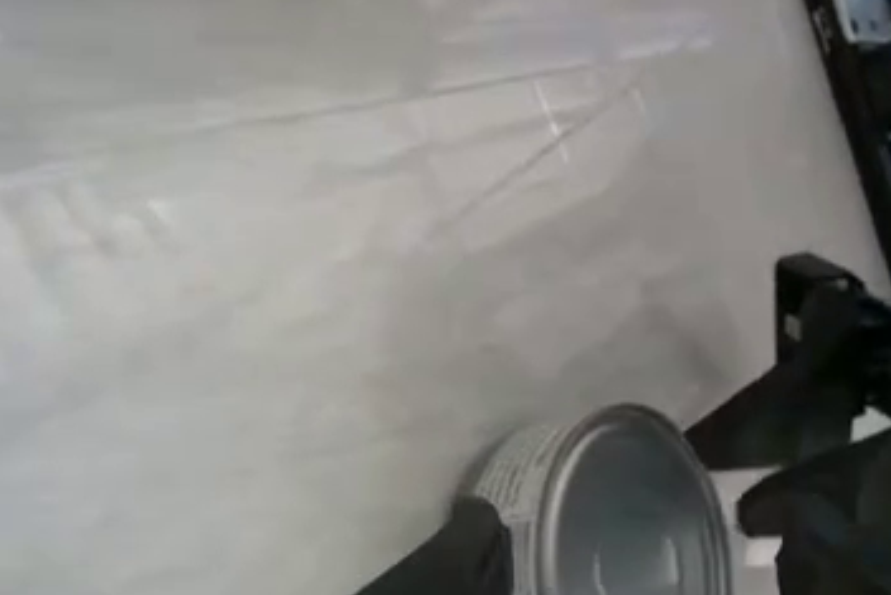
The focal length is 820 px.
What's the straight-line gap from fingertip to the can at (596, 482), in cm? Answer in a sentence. The distance separating the can at (596, 482) from the fingertips is 9.3 centimeters.
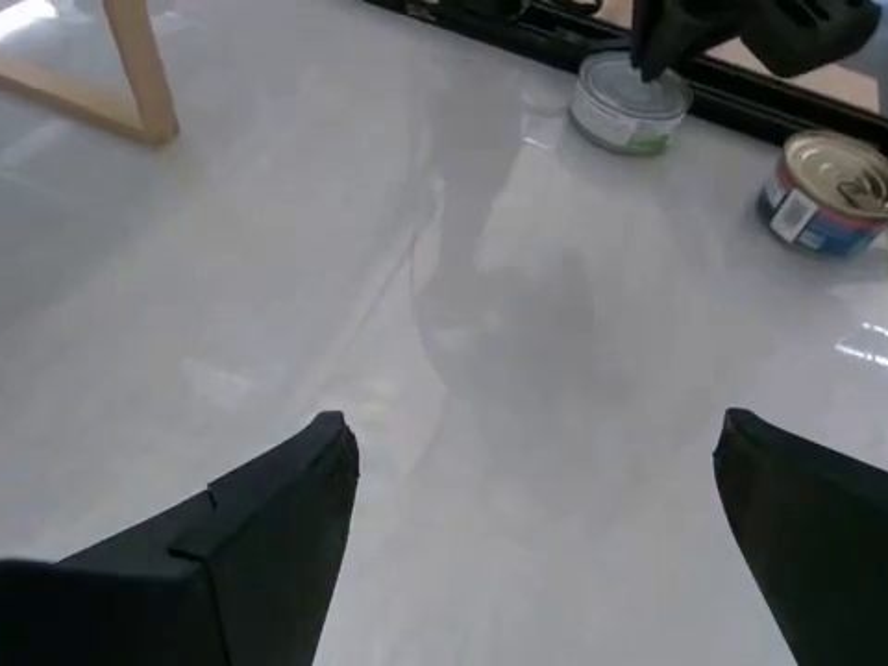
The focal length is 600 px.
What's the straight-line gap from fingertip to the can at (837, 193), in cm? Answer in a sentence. The distance separating the can at (837, 193) from the fingertips is 35.9 centimeters.
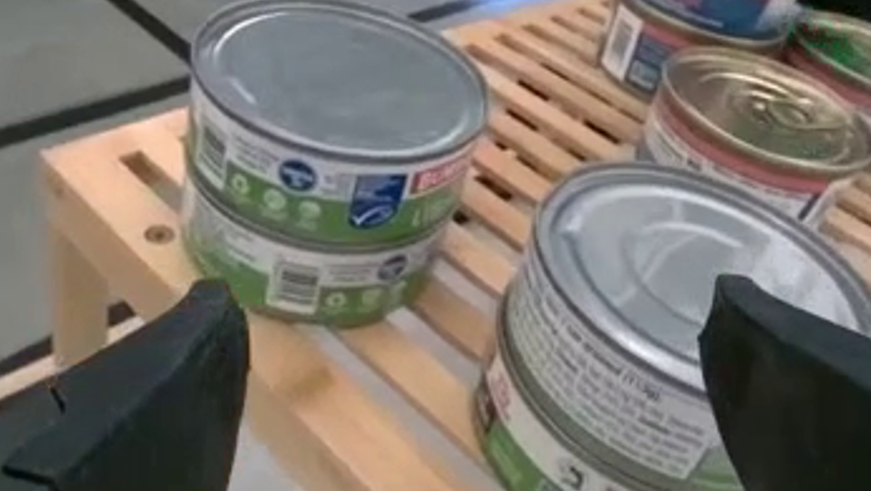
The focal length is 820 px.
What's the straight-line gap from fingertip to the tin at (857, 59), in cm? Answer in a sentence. The distance separating the tin at (857, 59) from the fingertips is 36.6 centimeters.
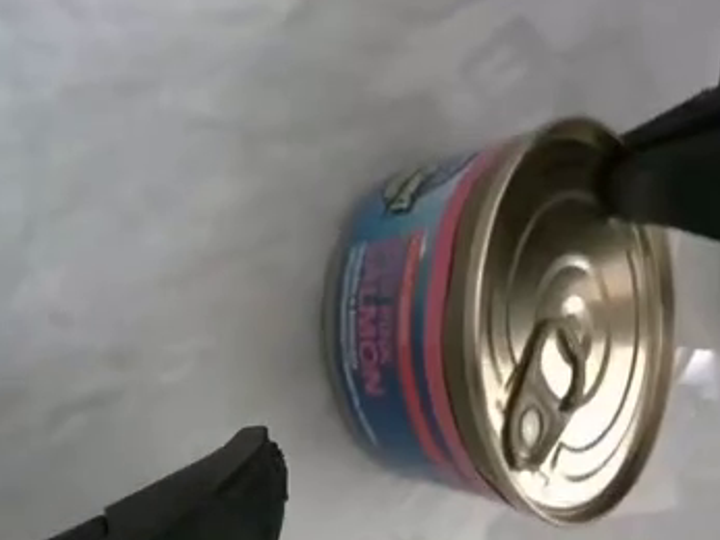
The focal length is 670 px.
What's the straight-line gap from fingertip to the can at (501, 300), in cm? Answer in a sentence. The distance separating the can at (501, 300) from the fingertips is 2.9 centimeters.
